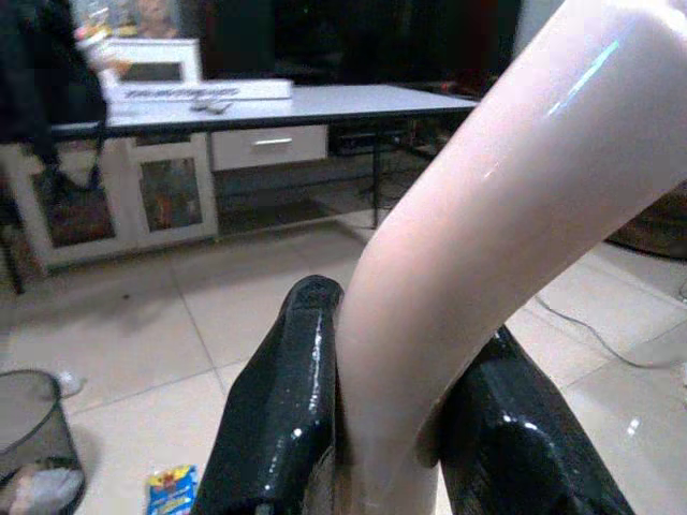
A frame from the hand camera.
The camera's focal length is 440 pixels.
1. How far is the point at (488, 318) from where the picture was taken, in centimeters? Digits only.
5.9
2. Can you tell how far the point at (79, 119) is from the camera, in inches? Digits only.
35.8
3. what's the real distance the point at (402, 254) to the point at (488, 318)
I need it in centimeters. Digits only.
1.5
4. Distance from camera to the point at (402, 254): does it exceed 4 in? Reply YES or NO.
NO
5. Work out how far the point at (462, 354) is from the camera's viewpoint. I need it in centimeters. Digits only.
6.1
